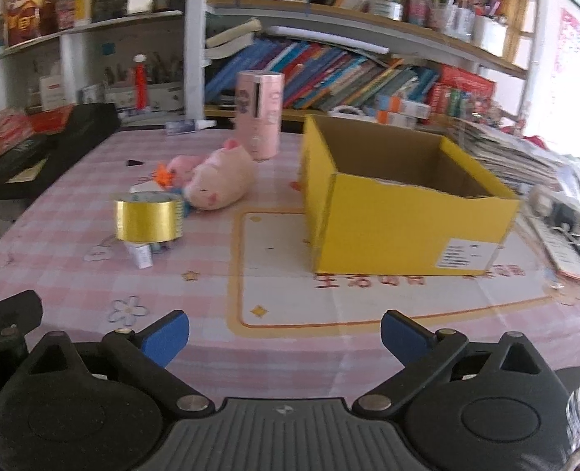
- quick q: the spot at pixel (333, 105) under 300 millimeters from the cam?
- no
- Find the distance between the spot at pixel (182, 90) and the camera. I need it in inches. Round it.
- 32 inches
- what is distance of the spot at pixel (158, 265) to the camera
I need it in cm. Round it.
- 32 centimeters
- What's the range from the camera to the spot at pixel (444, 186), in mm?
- 461 millimeters
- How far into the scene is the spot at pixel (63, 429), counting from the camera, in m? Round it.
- 0.04 meters
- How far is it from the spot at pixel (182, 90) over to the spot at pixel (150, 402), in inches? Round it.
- 37 inches
